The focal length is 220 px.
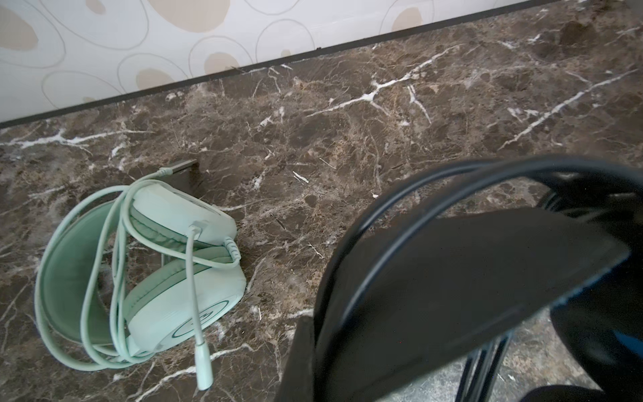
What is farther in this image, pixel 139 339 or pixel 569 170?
pixel 139 339

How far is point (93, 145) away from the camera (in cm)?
33.0

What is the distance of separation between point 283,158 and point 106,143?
10.39 inches

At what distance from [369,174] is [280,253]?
0.509 feet

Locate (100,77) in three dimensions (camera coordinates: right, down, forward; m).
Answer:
(-0.339, -0.179, 0.349)

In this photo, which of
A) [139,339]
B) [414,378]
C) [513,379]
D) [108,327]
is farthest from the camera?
[513,379]

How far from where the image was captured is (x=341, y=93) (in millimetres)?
349

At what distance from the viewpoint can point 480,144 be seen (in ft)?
1.050

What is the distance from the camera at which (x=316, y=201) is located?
0.300 m

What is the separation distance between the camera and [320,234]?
0.944 feet

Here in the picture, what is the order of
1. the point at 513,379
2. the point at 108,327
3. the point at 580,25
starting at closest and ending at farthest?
the point at 108,327
the point at 513,379
the point at 580,25

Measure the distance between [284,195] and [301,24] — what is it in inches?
10.51

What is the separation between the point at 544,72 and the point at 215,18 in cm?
50.9

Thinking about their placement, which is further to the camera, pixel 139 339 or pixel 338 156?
pixel 338 156

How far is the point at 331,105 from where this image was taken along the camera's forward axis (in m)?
0.343

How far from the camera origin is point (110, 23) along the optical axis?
29.5 cm

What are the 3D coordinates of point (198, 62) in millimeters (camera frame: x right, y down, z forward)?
(-198, -213, 369)

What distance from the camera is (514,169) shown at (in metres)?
0.064

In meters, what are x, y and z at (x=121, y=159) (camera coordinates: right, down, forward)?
(-0.284, -0.056, 0.323)

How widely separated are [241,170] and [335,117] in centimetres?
15.4

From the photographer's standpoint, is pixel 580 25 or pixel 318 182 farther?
pixel 580 25

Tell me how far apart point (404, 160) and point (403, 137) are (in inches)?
1.38

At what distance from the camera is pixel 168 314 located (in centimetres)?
17.5
